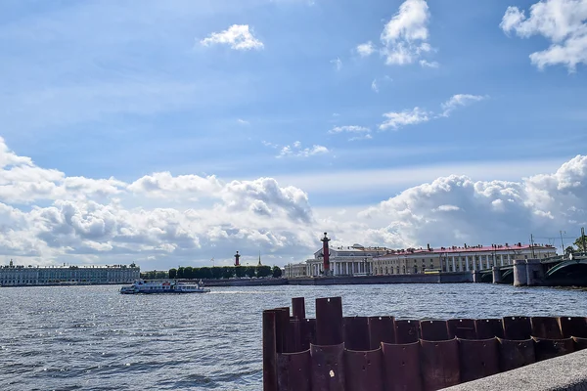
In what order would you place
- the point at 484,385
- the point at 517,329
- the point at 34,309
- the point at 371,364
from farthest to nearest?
the point at 34,309 > the point at 517,329 > the point at 371,364 > the point at 484,385

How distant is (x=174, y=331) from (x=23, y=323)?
1505 cm

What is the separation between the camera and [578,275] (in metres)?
70.5

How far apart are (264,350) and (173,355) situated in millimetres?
12482

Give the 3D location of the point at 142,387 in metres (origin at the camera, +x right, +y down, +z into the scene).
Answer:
(-4.05, 5.15, 14.22)

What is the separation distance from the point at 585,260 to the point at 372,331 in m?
57.6

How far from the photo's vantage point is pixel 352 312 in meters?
34.5

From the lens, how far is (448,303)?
41719 millimetres

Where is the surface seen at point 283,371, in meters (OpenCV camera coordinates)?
(-0.14, 2.40, 7.23)

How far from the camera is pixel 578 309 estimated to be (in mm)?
34094

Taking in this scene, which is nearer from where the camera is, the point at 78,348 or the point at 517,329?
the point at 517,329

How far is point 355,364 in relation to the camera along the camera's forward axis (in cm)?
701

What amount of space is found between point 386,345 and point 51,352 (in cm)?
1866

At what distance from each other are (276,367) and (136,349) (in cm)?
1557

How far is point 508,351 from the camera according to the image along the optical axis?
293 inches

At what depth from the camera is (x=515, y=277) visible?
76.9 metres

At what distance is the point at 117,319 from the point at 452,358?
115 ft

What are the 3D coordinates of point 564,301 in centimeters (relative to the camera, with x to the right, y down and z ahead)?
(2152, 844, 4225)

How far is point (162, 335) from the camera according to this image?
26.0m

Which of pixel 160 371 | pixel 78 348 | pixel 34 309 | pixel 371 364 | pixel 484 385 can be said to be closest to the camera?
pixel 484 385

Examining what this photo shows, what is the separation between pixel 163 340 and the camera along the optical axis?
23.9 meters

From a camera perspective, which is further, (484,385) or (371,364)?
(371,364)
